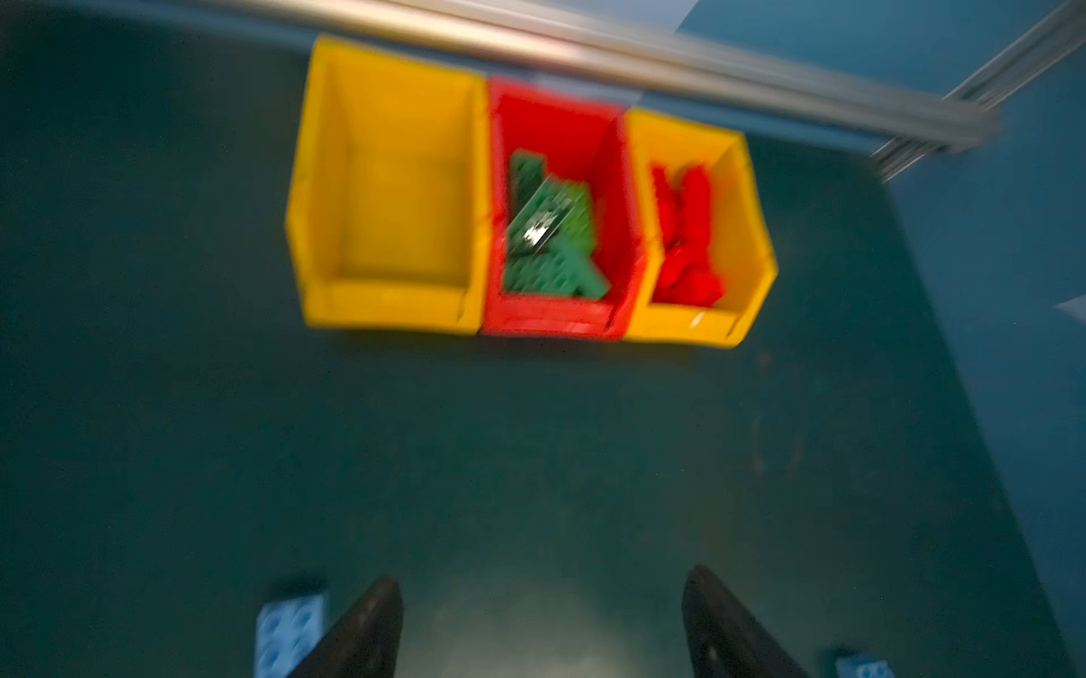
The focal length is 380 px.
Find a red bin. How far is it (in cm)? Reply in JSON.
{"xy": [570, 130], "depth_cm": 33.1}
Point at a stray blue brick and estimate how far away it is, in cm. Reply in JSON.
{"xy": [288, 620], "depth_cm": 22.4}
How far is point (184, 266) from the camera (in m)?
0.277
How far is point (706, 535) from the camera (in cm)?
32.8
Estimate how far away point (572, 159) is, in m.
0.351
